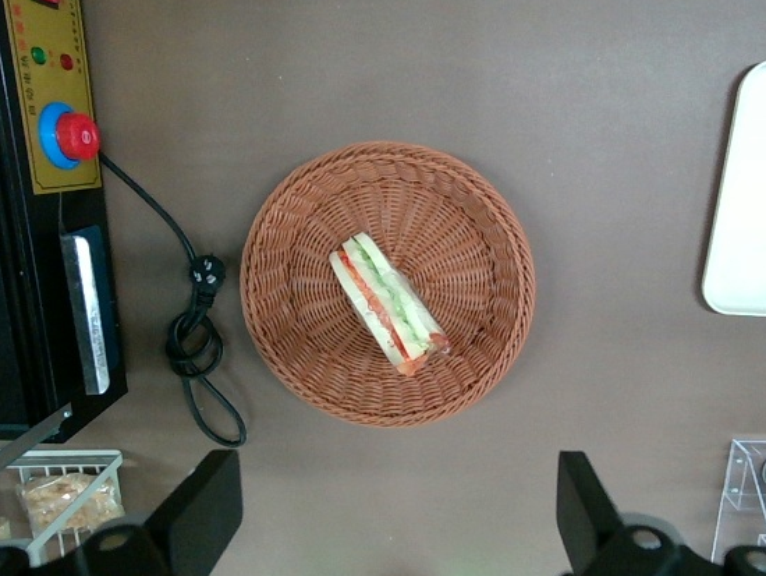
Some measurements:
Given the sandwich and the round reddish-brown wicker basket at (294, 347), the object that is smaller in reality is the sandwich.
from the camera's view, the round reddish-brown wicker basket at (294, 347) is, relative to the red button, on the right.
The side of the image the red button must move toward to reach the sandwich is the right.
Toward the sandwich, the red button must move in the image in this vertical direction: down.
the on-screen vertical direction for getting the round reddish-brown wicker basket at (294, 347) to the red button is up
